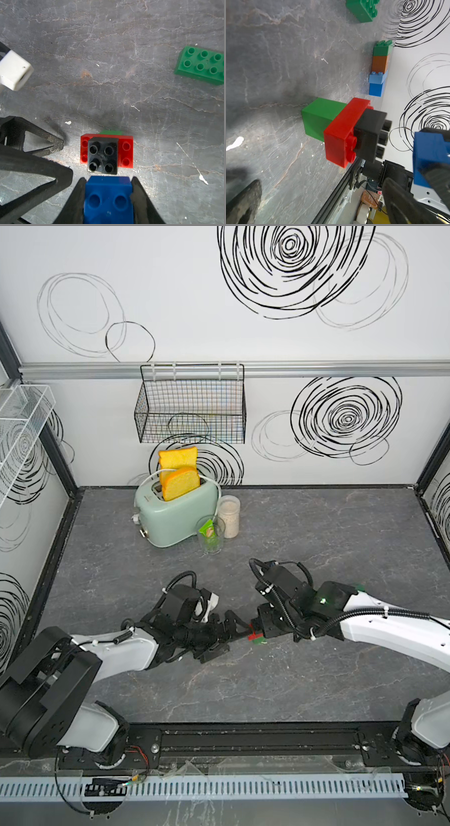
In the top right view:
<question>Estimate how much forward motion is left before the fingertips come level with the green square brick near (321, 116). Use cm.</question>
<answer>Roughly 4.3 centimetres.</answer>
